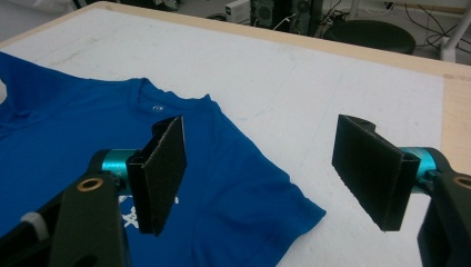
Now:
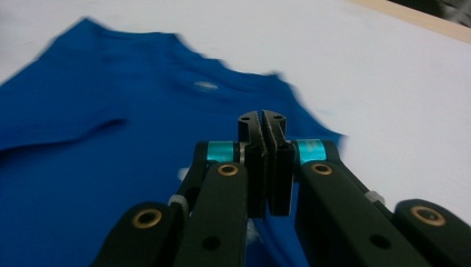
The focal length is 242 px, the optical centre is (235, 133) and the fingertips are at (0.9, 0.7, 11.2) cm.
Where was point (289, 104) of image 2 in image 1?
[212, 115]
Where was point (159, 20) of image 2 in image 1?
[138, 71]
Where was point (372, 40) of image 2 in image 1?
[293, 67]
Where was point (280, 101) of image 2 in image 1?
[206, 114]
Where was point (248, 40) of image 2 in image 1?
[197, 77]
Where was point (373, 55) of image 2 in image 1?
[290, 77]
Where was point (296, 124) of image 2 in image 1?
[214, 129]
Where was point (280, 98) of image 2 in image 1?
[206, 112]
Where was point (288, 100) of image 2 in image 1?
[212, 113]
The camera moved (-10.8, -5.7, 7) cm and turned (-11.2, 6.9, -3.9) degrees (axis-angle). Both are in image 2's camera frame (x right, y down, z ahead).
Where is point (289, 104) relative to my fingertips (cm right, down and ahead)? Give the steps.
Same point in image 1: (212, 115)
Lens distortion: small
Corrected for the turn = (212, 115) rotated by (11.2, -6.9, 3.9) degrees = (184, 63)
Shift in x = 184 - 289 = -105 px
Pixels from centre = 184 - 235 = -51 px
Depth = (focal length * move right - pixels from centre * move ahead) / shift = (242 * (-10.8) - (-51) * 7) / (-105) = (-2613.6 - (-357)) / (-105) = -2256.6 / (-105) = 21.5 cm
Right of the camera = (x - centre x) * depth / focal length = (289 - 235) * 21.5 / 242 = 4.8 cm
Down from the camera = (y - centre y) * depth / focal length = (104 - 133) * 21.5 / 242 = -2.6 cm
Offset = (right, down, depth) - fingertips = (4.8, -2.6, 21.5) - (0.9, 0.7, 11.2) = (3.9, -3.3, 10.3) cm
Between the fingers? no
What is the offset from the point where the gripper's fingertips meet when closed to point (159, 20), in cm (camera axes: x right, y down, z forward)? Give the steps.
Same point in image 1: (138, 71)
Lens distortion: small
Corrected for the turn = (138, 71) rotated by (11.2, -6.9, 3.9) degrees = (100, 3)
Shift in x = 100 - 159 = -59 px
Pixels from centre = 100 - 235 = -135 px
Depth = (focal length * move right - pixels from centre * move ahead) / shift = (242 * (-10.8) - (-135) * 7) / (-59) = (-2613.6 - (-945)) / (-59) = -1668.6 / (-59) = 28.3 cm
Right of the camera = (x - centre x) * depth / focal length = (159 - 235) * 28.3 / 242 = -8.9 cm
Down from the camera = (y - centre y) * depth / focal length = (20 - 133) * 28.3 / 242 = -13.2 cm
Offset = (right, down, depth) - fingertips = (-8.9, -13.2, 28.3) - (0.9, 0.7, 11.2) = (-9.8, -13.9, 17.1) cm
Between the fingers? no
